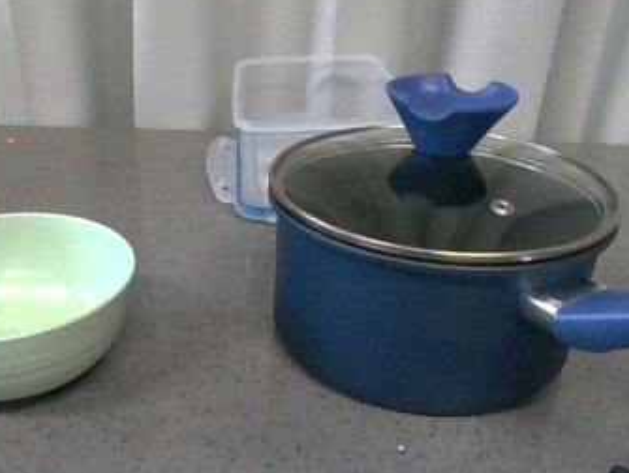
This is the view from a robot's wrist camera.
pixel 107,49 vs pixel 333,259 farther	pixel 107,49
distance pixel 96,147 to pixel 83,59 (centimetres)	9.6
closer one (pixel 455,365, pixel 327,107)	pixel 455,365
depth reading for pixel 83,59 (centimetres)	71.7
